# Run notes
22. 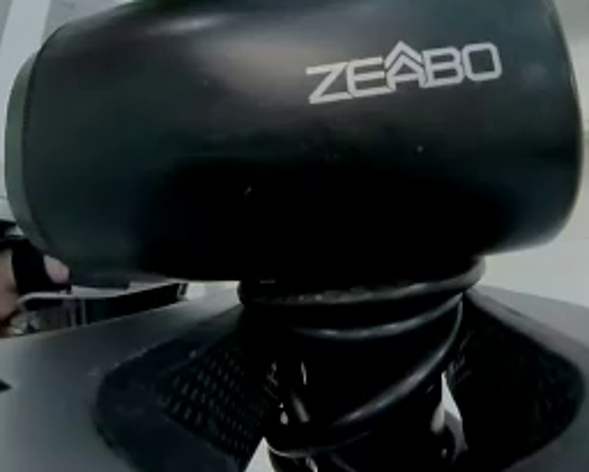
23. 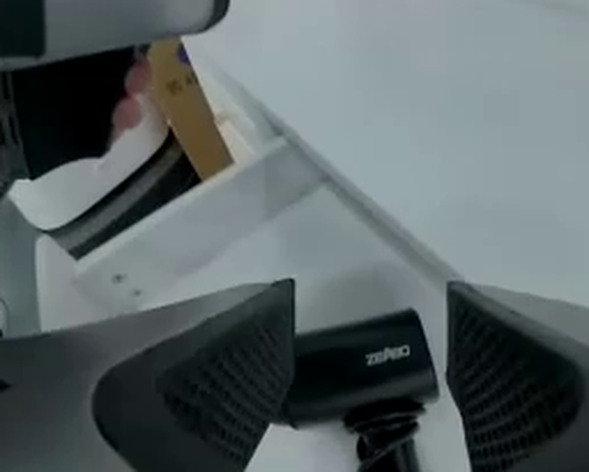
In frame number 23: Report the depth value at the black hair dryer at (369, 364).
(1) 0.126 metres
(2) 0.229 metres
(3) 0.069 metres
(2)
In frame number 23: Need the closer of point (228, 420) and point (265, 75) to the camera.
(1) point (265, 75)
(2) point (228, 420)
(2)
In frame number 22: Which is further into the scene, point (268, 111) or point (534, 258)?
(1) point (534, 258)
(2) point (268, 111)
(1)
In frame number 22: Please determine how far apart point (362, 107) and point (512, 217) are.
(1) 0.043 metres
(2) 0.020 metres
(1)
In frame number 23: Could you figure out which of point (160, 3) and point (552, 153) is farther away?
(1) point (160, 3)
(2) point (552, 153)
(2)
